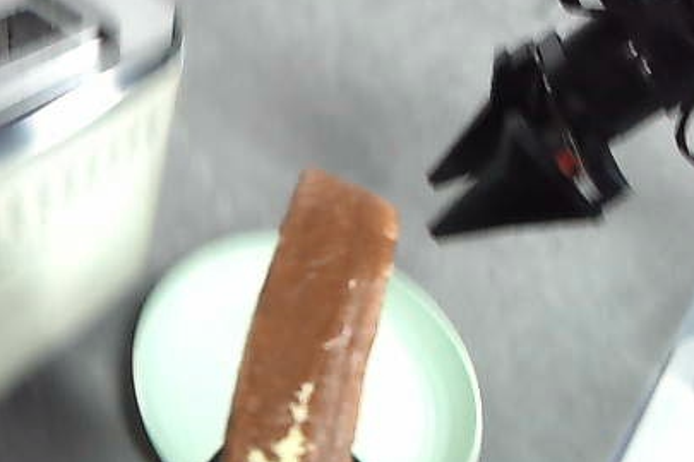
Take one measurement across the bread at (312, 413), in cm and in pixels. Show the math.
Actual size ≈ 1.4 cm
Edge pixels: (233, 398), (356, 422)
Size in the image = √((356 − 233)² + (422 − 398)²) = 125 px
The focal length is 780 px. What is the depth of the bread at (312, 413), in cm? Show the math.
Depth = focal length × actual size / size in the image = 780 × 1.4 / 125 = 8.7 cm
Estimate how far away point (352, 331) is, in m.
0.087
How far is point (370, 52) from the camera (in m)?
0.711
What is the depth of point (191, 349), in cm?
45.7
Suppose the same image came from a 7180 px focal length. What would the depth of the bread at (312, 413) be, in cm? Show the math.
Depth = focal length × actual size / size in the image = 7180 × 1.4 / 125 = 80.4 cm
